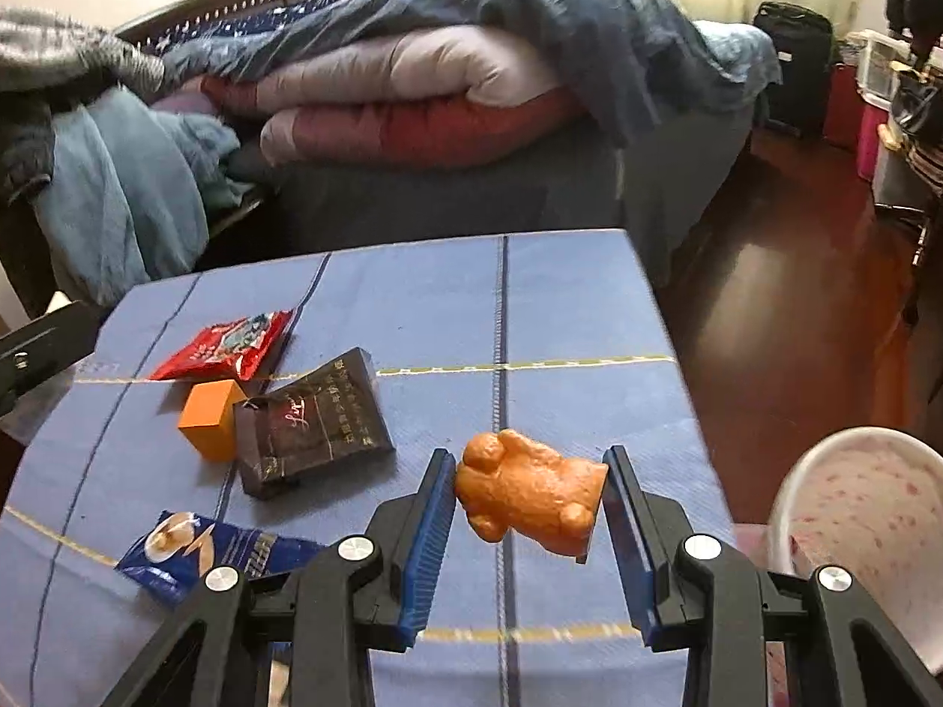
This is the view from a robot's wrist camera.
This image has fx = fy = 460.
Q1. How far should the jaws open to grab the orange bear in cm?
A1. 2.3 centimetres.

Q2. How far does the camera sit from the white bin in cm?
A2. 32.8 centimetres.

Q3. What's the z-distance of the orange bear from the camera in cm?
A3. 10.5 centimetres.

